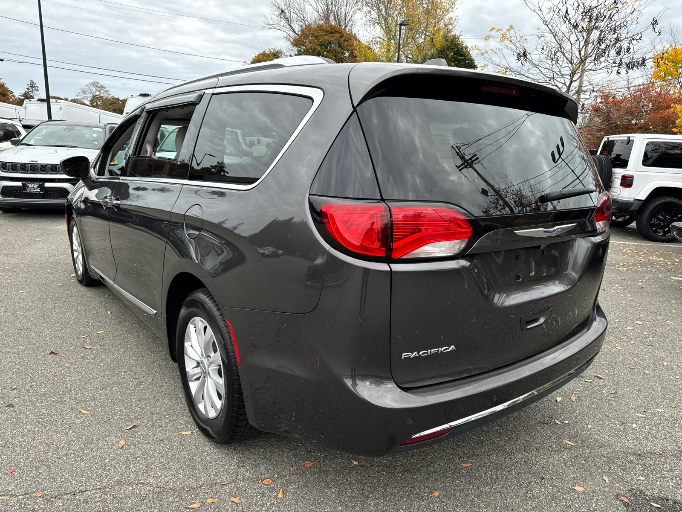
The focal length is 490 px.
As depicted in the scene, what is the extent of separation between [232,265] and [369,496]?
47.7 inches

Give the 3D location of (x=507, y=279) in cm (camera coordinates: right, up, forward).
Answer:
(67, -9, 196)

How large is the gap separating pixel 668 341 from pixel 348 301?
151 inches

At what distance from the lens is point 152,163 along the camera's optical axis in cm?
311

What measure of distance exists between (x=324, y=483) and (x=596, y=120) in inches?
958

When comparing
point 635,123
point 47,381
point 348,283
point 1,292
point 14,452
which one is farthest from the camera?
point 635,123

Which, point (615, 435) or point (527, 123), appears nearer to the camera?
point (527, 123)

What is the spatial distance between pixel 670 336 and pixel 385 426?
151 inches

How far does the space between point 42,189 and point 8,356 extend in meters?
6.68

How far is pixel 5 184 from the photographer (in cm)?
893

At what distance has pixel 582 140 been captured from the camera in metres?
2.62

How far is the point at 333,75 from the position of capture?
1.99 metres

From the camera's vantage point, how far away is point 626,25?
17.3 m

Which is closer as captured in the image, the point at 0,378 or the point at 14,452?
the point at 14,452

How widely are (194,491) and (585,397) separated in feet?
8.06

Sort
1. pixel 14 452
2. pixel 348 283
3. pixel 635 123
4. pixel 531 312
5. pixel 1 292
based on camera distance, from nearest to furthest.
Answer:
pixel 348 283, pixel 531 312, pixel 14 452, pixel 1 292, pixel 635 123

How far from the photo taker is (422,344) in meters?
1.80

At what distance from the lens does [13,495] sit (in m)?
2.14

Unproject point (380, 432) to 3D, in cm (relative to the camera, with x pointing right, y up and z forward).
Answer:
(15, -65, 179)

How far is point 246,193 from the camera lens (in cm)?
213

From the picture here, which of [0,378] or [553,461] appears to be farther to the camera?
[0,378]

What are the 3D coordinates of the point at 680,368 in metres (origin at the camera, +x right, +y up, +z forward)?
(2.58, -0.85, 3.70)

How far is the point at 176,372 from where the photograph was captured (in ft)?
11.0
